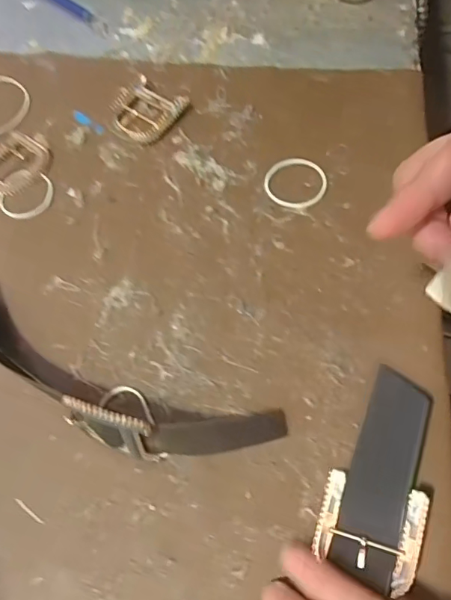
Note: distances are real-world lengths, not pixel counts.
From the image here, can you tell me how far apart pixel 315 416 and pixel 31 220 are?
22.9cm

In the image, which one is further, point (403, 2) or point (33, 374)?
point (403, 2)

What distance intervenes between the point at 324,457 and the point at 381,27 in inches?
13.27

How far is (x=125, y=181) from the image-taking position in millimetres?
357

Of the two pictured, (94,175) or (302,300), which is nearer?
(302,300)

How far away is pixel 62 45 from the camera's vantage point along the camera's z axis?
0.430m

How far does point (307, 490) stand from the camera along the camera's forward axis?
25.3cm

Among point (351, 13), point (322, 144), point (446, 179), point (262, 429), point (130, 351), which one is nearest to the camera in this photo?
point (446, 179)

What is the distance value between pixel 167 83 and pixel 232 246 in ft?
0.506

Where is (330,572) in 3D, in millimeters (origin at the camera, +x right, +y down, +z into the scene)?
(46, 120, 217)

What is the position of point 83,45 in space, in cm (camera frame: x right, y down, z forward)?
(-11.7, -20.9, 43.0)

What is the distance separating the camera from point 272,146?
35.6 centimetres

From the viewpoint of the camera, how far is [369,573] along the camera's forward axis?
0.223 metres

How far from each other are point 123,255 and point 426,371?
0.641ft

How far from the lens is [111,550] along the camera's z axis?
0.809 feet

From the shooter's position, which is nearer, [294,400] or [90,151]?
[294,400]

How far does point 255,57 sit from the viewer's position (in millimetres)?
407

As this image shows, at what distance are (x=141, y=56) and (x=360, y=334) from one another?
28.8 cm

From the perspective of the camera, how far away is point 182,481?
0.856 feet

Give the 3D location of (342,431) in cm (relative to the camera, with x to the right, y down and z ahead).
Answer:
(6.2, 7.0, 26.6)

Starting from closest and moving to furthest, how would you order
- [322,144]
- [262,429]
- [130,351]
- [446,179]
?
[446,179], [262,429], [130,351], [322,144]

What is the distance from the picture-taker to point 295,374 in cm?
28.2

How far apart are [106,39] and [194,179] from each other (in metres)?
0.175
